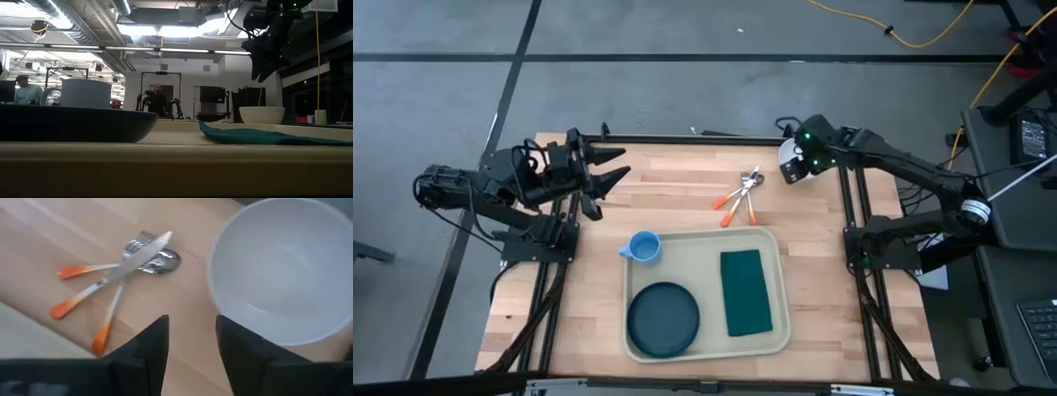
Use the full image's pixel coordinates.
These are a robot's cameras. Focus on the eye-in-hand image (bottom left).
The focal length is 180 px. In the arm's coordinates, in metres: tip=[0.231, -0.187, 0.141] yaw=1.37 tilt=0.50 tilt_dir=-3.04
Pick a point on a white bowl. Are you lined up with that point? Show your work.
White bowl: at (281, 269)
Going straight down, the gripper lands at: (199, 320)
Gap right in the image ≈ 0.112 m
Gap up in the image ≈ 0.069 m
Image right, in the arm's axes = (cos(yaw), sin(yaw)) = (cos(1.37), sin(1.37)) = (0.199, 0.980)
Image up, in the arm's axes = (-sin(yaw), cos(yaw)) = (-0.980, 0.199)
Move = gap right × image right + gap up × image up = 0.112 × (0.199, 0.980) + 0.069 × (-0.980, 0.199) = (-0.045, 0.123) m
Goal = tip + move = (0.231, -0.187) + (-0.045, 0.123) = (0.186, -0.064) m
Distance to move = √((-0.045)² + 0.123²) = 0.131 m
Lined up (within 0.02 m)? 0.131 ≥ 0.02, so no
